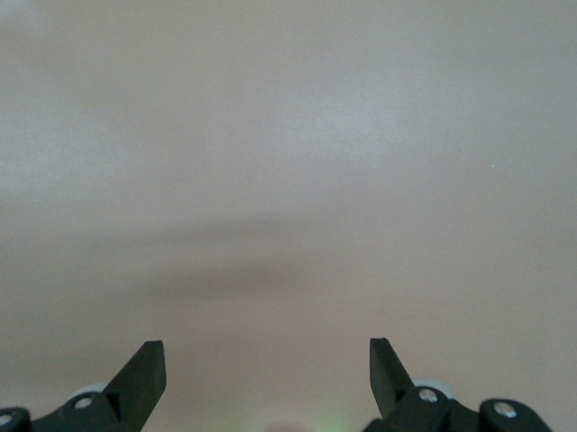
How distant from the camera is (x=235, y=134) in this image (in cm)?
61.6

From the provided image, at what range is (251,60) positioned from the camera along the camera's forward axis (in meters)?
0.596

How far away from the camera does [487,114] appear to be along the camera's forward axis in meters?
0.593

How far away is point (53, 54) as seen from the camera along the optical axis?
0.608 metres

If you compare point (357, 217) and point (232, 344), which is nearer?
point (357, 217)

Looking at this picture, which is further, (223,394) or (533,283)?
(223,394)

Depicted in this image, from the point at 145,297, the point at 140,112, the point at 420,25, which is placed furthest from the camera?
the point at 145,297

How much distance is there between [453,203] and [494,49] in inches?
10.43

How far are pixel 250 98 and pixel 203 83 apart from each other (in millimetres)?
86

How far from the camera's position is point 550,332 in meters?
0.646

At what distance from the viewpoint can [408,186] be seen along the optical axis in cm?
61.8

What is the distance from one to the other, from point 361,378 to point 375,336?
92 millimetres

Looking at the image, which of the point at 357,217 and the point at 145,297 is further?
the point at 145,297

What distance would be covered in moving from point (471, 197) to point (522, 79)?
213mm

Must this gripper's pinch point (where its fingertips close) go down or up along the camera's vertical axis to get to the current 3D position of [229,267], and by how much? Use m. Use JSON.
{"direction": "down", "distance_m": 0.035}

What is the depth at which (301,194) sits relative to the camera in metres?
0.628

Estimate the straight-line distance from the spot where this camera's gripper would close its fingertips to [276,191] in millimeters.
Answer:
477

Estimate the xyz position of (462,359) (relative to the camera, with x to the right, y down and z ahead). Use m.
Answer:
(0.327, 0.272, 0.661)

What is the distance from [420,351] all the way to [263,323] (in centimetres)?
30.4

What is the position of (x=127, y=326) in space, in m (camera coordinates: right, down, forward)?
(-0.320, 0.214, 0.680)

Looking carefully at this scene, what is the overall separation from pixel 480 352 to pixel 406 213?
1.009 ft

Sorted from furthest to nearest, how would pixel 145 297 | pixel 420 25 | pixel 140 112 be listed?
pixel 145 297 → pixel 140 112 → pixel 420 25

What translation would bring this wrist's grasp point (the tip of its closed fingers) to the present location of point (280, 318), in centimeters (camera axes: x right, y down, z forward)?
(-0.8, 13.2, 50.1)

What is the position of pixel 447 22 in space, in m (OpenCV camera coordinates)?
(0.261, -0.325, 0.574)

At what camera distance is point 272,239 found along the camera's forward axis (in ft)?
2.107

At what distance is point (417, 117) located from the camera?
599 millimetres

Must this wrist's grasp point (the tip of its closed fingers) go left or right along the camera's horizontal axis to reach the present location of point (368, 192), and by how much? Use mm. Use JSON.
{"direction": "right", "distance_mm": 149}
